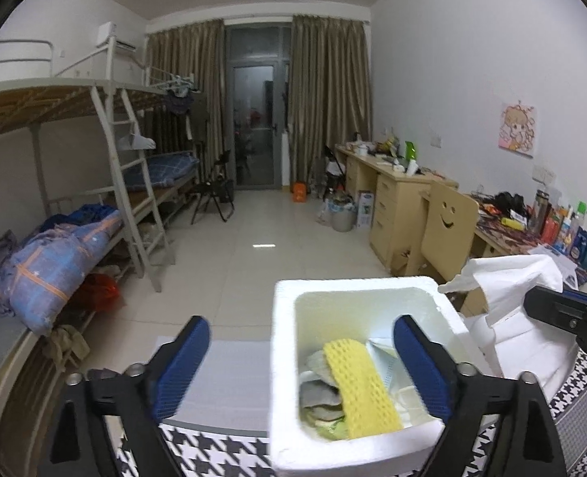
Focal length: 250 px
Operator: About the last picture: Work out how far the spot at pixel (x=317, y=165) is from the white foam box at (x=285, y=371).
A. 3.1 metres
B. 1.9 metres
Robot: A
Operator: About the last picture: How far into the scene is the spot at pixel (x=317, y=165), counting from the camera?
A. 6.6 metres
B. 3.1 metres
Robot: B
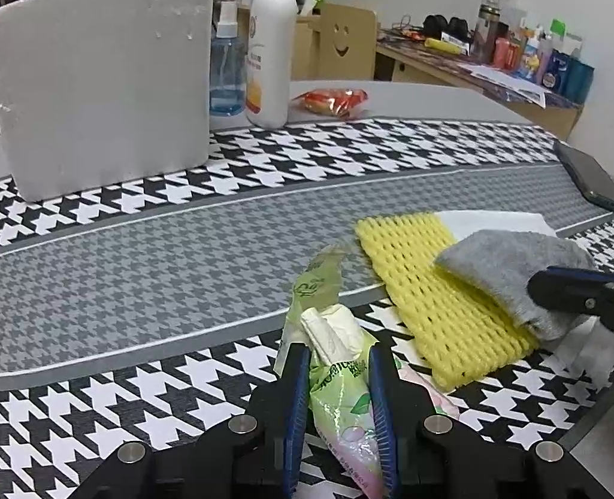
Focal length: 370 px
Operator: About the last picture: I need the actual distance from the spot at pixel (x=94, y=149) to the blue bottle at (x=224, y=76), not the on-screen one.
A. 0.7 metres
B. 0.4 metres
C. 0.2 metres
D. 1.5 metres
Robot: C
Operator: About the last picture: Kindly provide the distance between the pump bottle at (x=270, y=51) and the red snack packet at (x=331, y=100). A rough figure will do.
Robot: 0.1 metres
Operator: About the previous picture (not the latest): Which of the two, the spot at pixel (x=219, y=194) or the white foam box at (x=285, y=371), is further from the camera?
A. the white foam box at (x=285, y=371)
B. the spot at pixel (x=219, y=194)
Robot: B
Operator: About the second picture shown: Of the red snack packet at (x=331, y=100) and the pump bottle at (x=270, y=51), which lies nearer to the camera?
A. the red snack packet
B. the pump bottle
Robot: B
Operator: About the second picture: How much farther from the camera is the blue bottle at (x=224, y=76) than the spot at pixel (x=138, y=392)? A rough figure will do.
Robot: 0.2 metres
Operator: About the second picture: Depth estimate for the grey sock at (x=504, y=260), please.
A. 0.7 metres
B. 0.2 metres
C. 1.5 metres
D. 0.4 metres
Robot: B
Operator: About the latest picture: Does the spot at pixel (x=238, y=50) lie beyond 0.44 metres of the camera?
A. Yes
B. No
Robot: B
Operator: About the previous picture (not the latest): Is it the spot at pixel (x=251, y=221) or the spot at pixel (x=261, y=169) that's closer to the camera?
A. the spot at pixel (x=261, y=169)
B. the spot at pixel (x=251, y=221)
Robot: B
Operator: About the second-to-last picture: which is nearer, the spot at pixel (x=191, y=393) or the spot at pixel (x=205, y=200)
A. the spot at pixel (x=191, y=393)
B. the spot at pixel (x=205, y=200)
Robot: A
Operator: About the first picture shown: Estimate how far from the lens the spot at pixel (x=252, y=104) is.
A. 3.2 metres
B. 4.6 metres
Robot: A
